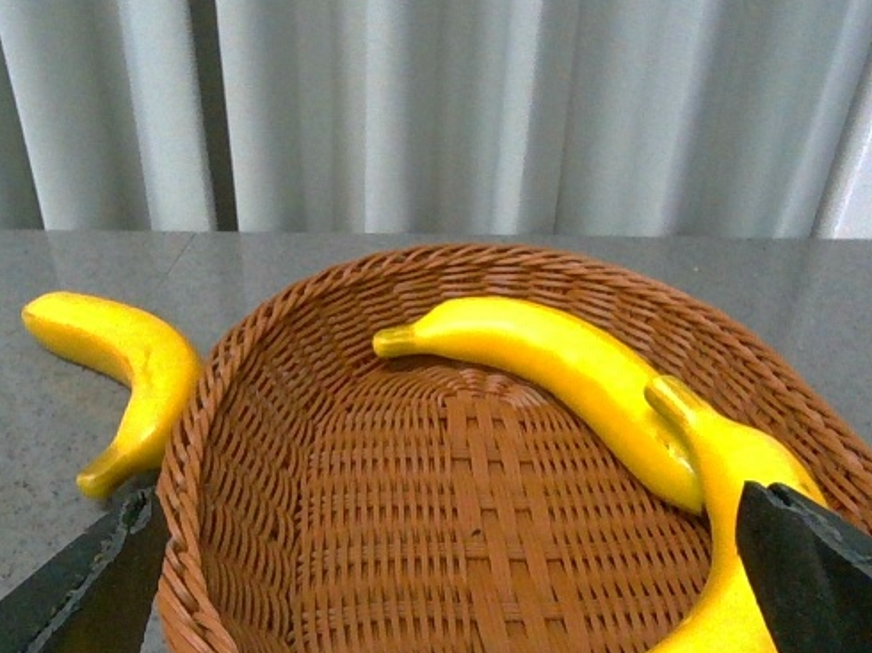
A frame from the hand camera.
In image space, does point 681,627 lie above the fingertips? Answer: No.
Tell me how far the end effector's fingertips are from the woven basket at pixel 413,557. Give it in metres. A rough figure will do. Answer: It measures 0.19 m.
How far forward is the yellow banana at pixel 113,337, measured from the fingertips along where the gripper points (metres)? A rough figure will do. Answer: 0.26 m more.
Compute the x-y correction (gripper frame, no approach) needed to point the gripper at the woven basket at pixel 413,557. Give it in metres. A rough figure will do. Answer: The alignment correction needed for the woven basket at pixel 413,557 in the gripper frame is 0.01 m to the right and 0.14 m down.
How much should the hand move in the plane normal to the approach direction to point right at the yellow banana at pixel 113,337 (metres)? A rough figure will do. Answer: The gripper should go 0.15 m to the left and 0.12 m down.
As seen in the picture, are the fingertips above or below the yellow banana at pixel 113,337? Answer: The fingertips appear below the yellow banana at pixel 113,337 in the picture.
